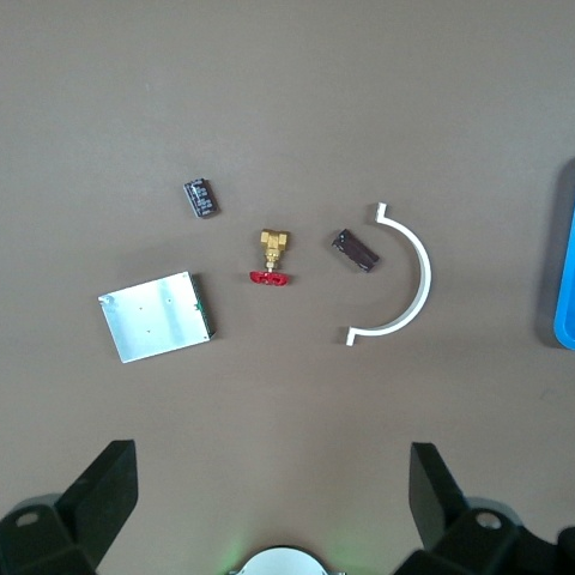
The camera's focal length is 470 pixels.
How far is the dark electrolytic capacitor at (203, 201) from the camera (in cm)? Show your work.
True span ~ 4.8 cm
Opposite edges: (194, 181), (209, 215)
Span in pixels = sqrt((209 - 194)**2 + (215 - 181)**2) = 37 px
Depth = focal length * true span / span in pixels = 470 * 4.8 / 37 = 61.0 cm
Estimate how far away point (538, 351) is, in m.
0.66
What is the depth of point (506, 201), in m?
0.62
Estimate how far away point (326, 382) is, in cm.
67.6
